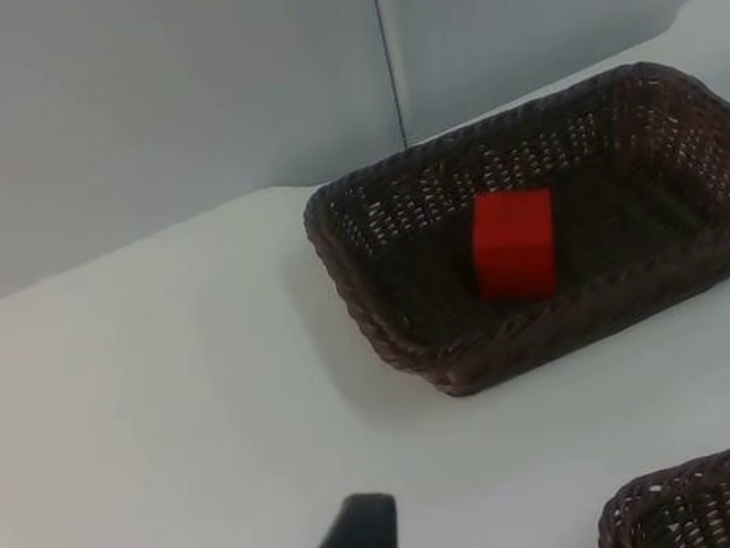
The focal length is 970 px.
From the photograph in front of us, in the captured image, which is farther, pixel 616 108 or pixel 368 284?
pixel 616 108

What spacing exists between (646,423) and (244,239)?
1.123ft

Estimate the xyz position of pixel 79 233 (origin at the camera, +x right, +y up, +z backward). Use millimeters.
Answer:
(-215, 30, -754)

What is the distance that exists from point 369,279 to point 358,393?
8.5 centimetres

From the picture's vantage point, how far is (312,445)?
1.964ft

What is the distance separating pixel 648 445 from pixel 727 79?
1.219ft

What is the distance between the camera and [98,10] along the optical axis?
660mm

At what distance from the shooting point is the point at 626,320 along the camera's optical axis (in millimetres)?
602

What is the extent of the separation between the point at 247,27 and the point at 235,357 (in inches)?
9.39

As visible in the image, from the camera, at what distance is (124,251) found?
0.77m

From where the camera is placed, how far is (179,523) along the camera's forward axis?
57.8 centimetres

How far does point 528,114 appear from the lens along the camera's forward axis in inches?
26.89

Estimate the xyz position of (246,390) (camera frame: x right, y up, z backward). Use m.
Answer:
(-0.078, -0.077, -0.643)

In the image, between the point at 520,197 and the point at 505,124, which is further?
the point at 505,124

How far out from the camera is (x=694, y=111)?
668 mm

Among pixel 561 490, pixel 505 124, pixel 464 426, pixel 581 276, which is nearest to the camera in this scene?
pixel 561 490

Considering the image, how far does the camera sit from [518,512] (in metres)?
0.54

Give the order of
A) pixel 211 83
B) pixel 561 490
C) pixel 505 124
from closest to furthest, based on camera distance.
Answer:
pixel 561 490 < pixel 505 124 < pixel 211 83

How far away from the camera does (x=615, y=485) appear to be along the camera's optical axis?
53.6 cm

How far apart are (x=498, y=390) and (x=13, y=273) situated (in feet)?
1.26

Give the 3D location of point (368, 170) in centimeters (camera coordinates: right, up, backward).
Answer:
(0.2, 7.2, -67.1)

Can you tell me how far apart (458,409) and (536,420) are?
49mm

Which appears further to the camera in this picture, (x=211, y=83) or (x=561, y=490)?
(x=211, y=83)
